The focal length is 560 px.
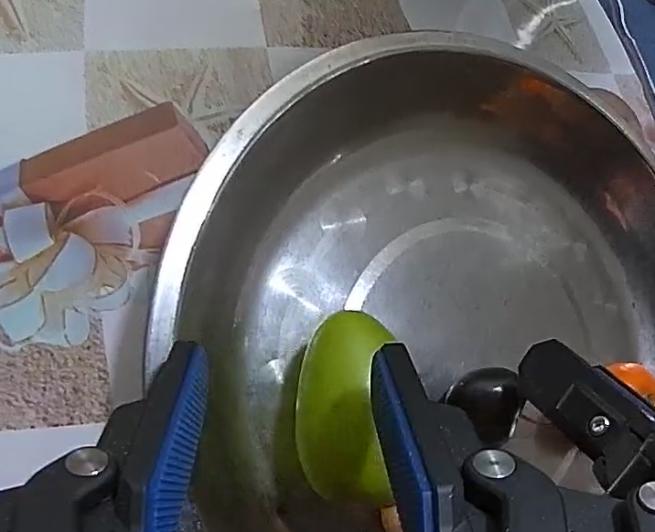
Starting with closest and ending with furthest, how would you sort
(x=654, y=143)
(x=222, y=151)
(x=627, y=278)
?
1. (x=222, y=151)
2. (x=627, y=278)
3. (x=654, y=143)

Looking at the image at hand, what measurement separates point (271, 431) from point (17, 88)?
13.7 cm

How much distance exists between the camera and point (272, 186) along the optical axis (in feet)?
0.547

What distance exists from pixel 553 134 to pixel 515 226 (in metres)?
0.042

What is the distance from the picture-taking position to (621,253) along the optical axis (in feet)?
0.749

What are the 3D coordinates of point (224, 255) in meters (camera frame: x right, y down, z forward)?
(-0.028, -0.003, 0.153)

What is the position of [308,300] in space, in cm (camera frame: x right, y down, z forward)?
(-0.6, 1.1, 17.8)

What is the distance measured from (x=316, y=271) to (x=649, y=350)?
15.9 centimetres

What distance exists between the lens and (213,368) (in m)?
0.151

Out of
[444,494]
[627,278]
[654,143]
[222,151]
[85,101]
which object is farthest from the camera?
[654,143]

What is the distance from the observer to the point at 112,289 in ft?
0.517

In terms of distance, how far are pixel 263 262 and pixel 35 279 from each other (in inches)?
2.75

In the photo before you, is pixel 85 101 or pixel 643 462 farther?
pixel 85 101

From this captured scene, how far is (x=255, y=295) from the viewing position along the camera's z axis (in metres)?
0.169

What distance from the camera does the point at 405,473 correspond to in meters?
0.085

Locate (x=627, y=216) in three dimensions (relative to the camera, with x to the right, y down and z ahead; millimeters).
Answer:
(133, -19, 223)

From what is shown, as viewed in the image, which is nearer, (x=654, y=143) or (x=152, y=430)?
(x=152, y=430)

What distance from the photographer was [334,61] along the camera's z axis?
0.166m

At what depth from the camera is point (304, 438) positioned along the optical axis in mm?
144

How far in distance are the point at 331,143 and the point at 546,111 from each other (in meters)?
0.095

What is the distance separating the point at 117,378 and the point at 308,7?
15.6cm

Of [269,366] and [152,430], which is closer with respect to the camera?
[152,430]

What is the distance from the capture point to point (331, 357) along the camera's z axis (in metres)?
0.147
